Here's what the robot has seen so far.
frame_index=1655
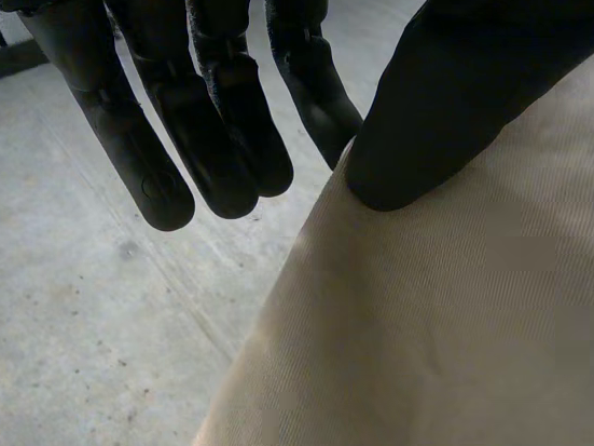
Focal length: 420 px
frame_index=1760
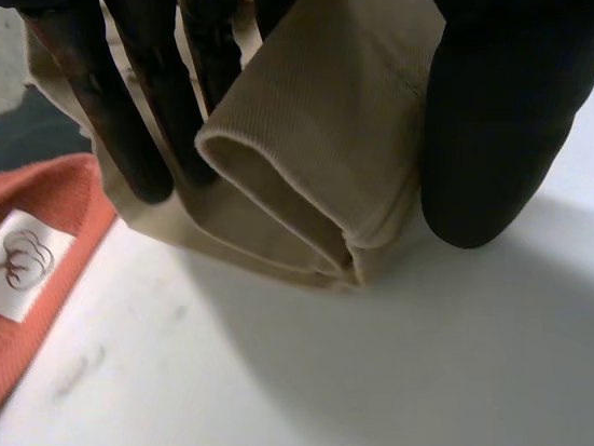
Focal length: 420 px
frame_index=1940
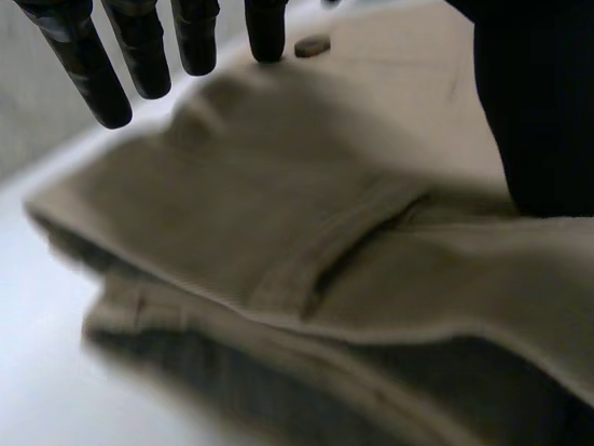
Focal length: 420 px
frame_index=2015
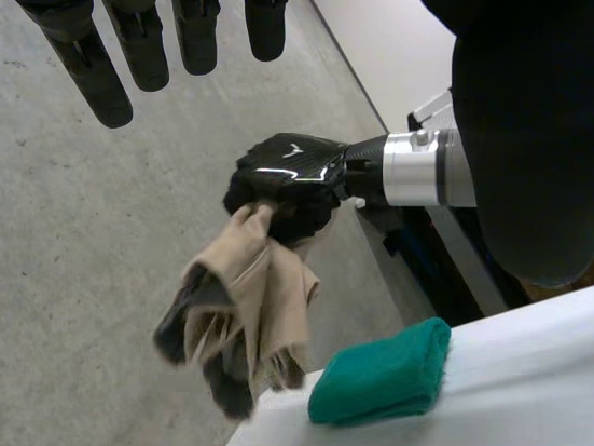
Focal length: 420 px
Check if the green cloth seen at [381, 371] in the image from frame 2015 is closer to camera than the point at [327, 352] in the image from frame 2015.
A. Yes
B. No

A

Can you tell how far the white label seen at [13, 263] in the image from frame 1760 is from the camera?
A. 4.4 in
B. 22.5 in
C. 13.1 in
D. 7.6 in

D

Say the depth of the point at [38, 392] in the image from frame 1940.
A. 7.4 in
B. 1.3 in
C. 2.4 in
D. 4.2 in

A

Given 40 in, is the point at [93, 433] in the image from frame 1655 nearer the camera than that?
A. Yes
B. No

A

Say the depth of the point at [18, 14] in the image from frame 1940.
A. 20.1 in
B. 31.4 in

A

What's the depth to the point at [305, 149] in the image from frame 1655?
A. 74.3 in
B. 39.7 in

B

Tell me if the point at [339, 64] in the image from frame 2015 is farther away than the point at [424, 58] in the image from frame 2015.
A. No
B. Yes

B

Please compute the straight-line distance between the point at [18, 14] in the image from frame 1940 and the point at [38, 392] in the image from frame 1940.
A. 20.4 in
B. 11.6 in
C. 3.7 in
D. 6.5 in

A

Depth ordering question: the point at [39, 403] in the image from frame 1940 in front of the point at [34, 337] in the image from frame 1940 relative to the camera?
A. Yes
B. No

A

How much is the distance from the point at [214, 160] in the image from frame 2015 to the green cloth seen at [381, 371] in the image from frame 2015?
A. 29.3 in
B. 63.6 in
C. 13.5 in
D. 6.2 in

A

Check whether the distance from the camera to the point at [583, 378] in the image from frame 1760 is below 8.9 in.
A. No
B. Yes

B

